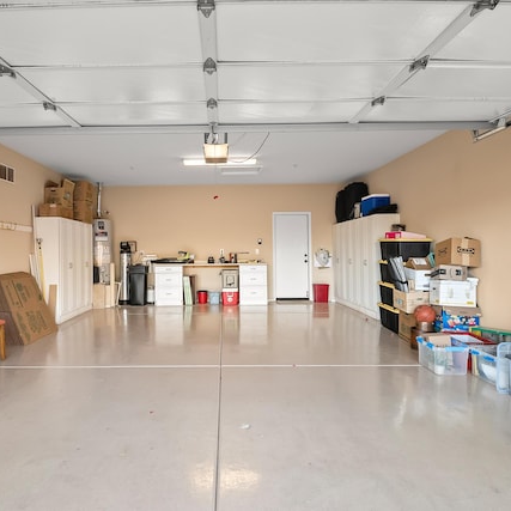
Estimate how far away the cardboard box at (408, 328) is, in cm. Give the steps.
Endpoints: (409, 314), (408, 342)
True size ≈ 35.2 cm
Apparent size = √((409 − 408)² + (342 − 314)²) = 28 px
Focal length ≈ 340 px
Distance from the camera = focal length × true size / apparent size = 340 × 35.2 / 28 = 427.4 cm
